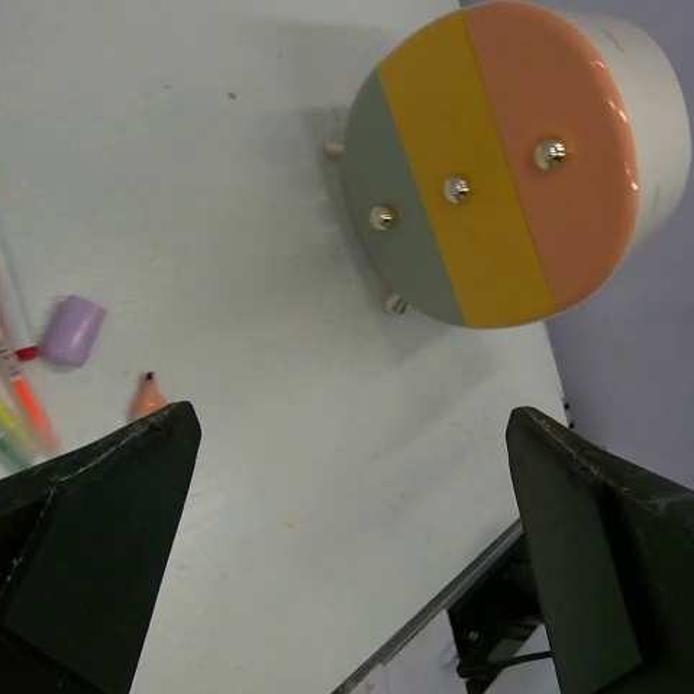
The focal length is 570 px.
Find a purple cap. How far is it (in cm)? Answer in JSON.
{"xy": [77, 319], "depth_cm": 33.8}
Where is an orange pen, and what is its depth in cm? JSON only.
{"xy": [2, 354], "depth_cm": 31.7}
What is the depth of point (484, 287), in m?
0.446
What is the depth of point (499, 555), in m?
0.611
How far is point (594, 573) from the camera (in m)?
0.092
